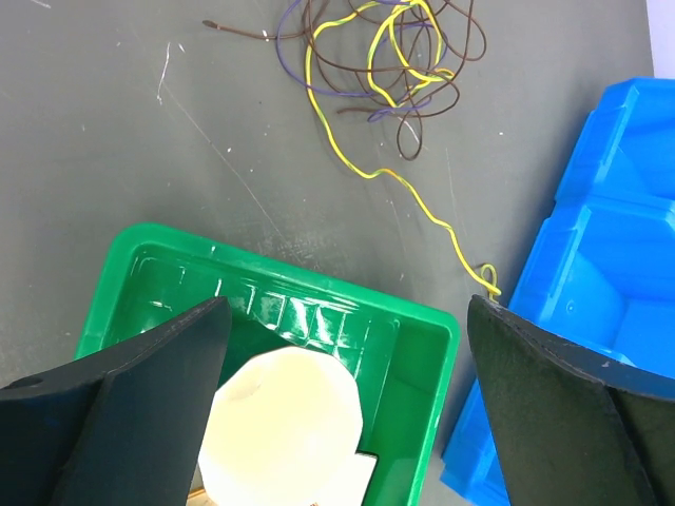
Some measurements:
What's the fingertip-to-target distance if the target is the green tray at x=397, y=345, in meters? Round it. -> 0.22m
